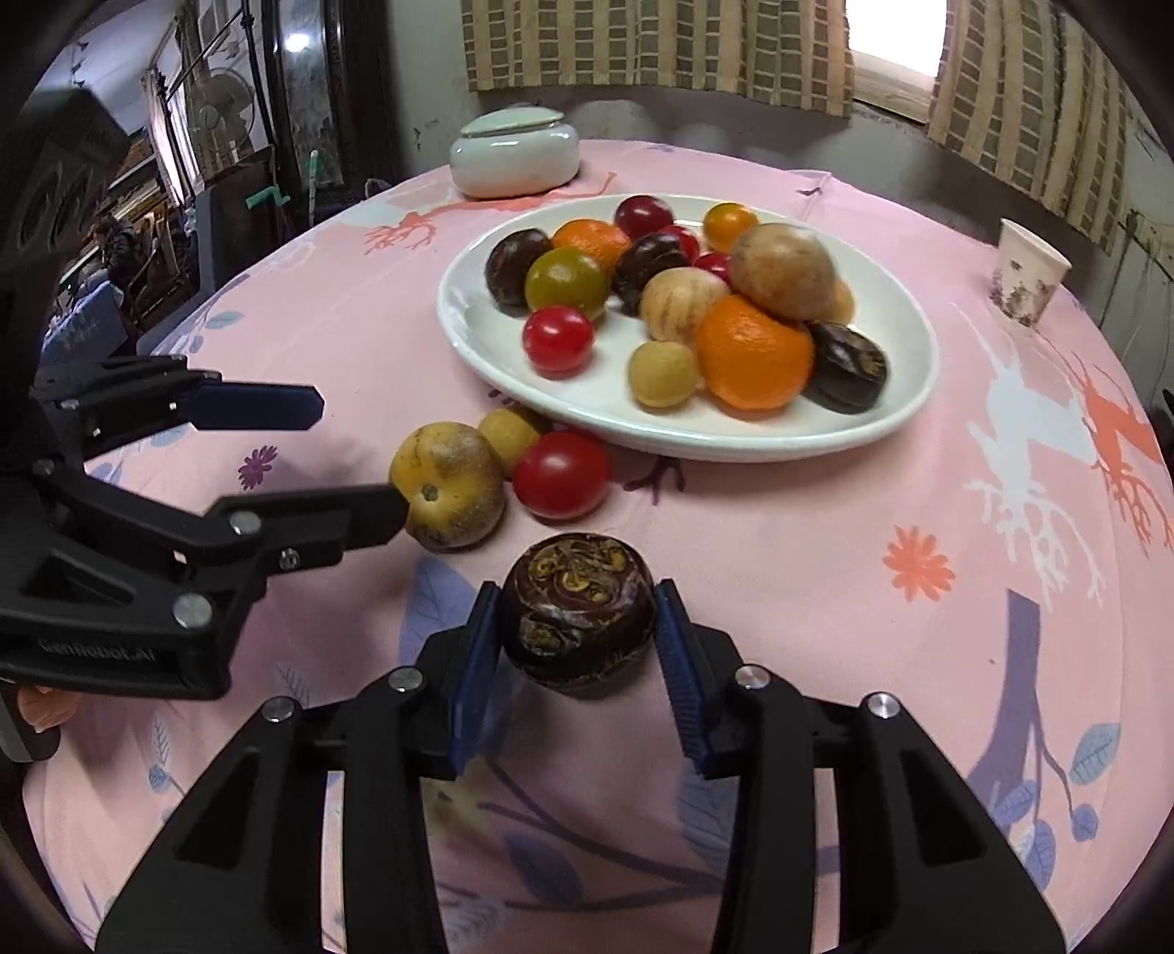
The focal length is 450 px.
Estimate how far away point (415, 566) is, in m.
0.147
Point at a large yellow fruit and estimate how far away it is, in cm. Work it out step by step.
Location: (447, 484)
Opposite edges: (429, 424), (470, 547)
Apparent span = √((470 - 429)² + (547 - 424)²) = 130 px
True span ≈ 4.2 cm
Depth = focal length × true span / apparent span = 450 × 4.2 / 130 = 14.5 cm
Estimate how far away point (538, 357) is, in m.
0.178
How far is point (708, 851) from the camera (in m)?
0.087
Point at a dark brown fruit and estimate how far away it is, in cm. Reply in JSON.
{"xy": [575, 616], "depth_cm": 10.2}
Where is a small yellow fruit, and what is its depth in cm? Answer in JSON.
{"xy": [510, 437], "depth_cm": 15.5}
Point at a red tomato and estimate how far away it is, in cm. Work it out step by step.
Location: (562, 473)
Opposite edges: (532, 444), (597, 508)
Apparent span = √((597 - 532)² + (508 - 444)²) = 91 px
True span ≈ 2.9 cm
Depth = focal length × true span / apparent span = 450 × 2.9 / 91 = 14.3 cm
